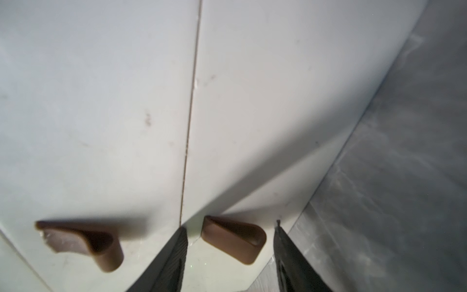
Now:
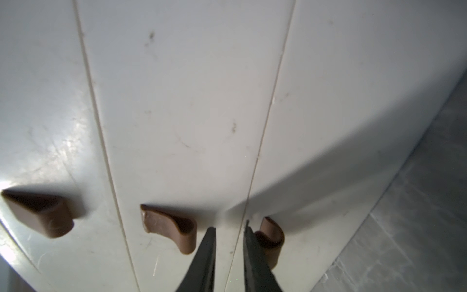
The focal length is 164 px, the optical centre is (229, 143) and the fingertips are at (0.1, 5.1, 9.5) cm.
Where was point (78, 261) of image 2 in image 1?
out of view
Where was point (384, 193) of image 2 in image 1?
[322, 181]
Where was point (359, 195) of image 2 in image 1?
[299, 185]
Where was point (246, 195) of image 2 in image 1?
[179, 197]
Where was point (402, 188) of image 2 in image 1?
[335, 176]
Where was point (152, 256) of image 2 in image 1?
[75, 274]
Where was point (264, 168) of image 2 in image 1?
[196, 167]
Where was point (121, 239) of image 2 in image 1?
[20, 263]
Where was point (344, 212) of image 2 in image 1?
[285, 203]
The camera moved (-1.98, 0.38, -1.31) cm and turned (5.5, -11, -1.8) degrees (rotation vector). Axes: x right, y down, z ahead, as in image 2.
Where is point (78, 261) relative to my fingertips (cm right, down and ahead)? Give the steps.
In image 1: out of view, so can't triangulate
Estimated depth ≈ 12.6 cm
Right of the camera ≈ -11.6 cm
Down from the camera ≈ 8.5 cm
Offset = (right, down, depth) - fingertips = (-11.6, 8.5, 12.6) - (0.1, 5.1, 9.5) = (-11.7, 3.4, 3.1) cm
Between the fingers? no
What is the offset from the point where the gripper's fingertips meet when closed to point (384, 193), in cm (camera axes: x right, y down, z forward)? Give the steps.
In image 1: (322, 181)
Lens distortion: small
Corrected for the turn = (322, 181) rotated by (-5.5, 11, 1.8) degrees = (372, 209)
Disparity in y = 209 - 193 = 16 px
Pixels from centre = 209 - 143 = 66 px
Depth = (focal length * move down - pixels from centre * move ahead) / disparity = (164 * 0.38 - 66 * (-1.31)) / 16 = (62.32 - (-86.46)) / 16 = 148.78 / 16 = 9.3 cm
Right of the camera ≈ 8.9 cm
Down from the camera ≈ 2.6 cm
Offset = (right, down, depth) - fingertips = (8.9, 2.6, 9.3) - (0.1, 5.1, 9.5) = (8.8, -2.5, -0.2) cm
Between the fingers? no
